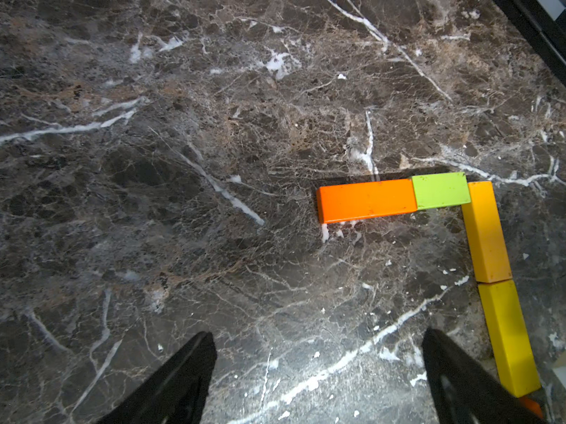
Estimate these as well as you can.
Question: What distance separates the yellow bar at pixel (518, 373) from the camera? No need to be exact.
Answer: roughly 21 centimetres

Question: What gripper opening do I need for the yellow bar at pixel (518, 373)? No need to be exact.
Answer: roughly 3 centimetres

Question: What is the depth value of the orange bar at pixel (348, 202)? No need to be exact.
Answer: roughly 20 centimetres

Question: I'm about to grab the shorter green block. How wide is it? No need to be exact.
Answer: roughly 3 centimetres

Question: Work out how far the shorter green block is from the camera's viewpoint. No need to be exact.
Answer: roughly 22 centimetres

